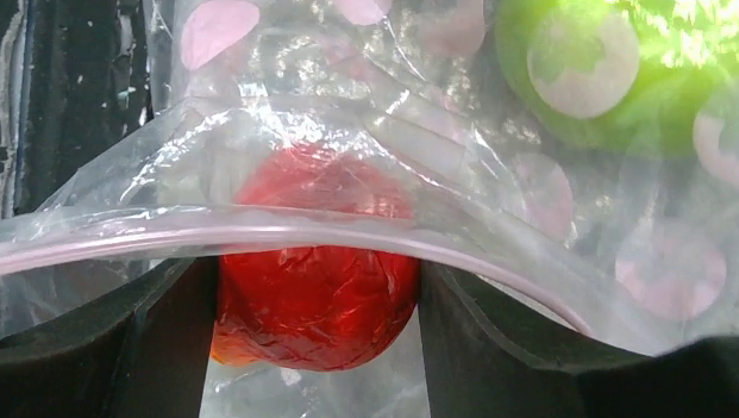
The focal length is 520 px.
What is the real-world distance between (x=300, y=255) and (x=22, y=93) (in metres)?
0.18

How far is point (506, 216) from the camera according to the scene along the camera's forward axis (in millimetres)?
193

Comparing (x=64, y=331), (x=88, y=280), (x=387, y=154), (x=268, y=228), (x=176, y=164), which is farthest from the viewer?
(x=88, y=280)

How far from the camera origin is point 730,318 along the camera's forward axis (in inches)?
7.50

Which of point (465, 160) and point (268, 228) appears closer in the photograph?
point (268, 228)

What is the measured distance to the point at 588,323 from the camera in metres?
0.19

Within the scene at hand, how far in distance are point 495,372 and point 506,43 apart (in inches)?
5.49

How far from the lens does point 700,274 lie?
0.622ft

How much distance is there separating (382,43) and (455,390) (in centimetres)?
13.3

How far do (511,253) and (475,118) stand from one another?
5.1 cm

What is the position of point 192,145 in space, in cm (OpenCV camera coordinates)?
(-7.3, -2.6, 20.7)

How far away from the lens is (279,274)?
12.0 centimetres

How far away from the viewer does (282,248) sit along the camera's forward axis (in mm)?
120

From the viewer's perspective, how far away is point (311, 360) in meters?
0.12

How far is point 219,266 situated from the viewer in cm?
13.2

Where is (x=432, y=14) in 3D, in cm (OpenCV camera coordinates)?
(2.3, -7.1, 18.7)

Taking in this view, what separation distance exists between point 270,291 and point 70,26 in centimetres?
17.2

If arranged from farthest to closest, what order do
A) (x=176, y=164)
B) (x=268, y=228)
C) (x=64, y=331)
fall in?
(x=176, y=164)
(x=268, y=228)
(x=64, y=331)

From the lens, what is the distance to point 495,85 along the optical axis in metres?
0.19

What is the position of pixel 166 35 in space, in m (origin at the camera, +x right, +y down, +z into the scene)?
(-0.085, -0.072, 0.206)

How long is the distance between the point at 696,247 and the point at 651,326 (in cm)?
3.2

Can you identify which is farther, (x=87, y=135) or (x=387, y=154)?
(x=87, y=135)

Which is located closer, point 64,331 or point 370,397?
point 64,331
